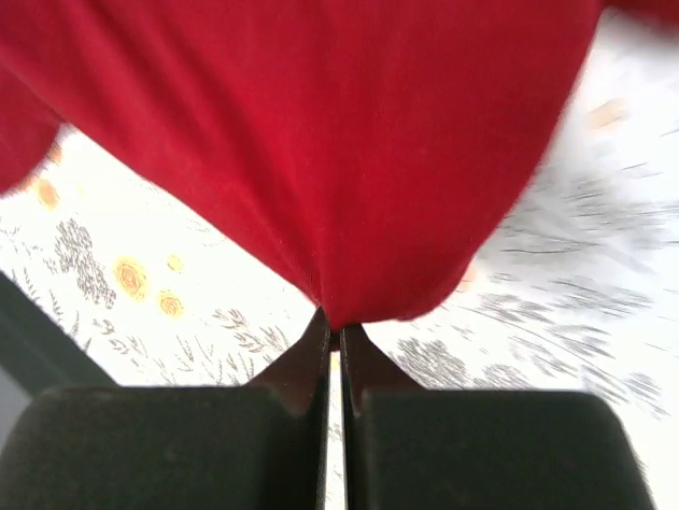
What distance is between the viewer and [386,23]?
0.201 metres

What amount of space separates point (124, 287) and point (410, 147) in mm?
262

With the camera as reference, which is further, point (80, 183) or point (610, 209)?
point (80, 183)

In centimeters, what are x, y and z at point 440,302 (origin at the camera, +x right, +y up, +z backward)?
(5.2, -2.5, -21.9)

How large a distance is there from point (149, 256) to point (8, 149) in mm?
154

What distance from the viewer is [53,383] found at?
423 mm

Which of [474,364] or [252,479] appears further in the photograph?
[474,364]

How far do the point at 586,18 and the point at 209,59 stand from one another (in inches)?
7.42

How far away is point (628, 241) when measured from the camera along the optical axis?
195mm

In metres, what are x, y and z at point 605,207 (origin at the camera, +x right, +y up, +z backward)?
(0.124, 0.022, -0.195)

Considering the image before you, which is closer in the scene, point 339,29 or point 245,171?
point 339,29

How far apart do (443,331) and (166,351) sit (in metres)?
0.227

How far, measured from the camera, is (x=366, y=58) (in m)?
0.209

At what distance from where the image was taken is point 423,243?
208 millimetres

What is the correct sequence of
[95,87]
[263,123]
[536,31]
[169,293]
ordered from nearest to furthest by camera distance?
[536,31] < [263,123] < [95,87] < [169,293]

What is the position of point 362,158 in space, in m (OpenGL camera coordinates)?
(0.011, 0.049, -0.215)

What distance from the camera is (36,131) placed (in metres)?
0.329

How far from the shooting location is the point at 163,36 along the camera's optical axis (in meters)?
0.244

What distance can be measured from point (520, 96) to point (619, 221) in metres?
0.074

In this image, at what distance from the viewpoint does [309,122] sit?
0.222 m

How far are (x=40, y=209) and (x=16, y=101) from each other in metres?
0.091

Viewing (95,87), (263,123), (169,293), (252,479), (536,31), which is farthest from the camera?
(169,293)

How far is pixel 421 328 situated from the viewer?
9.77 inches
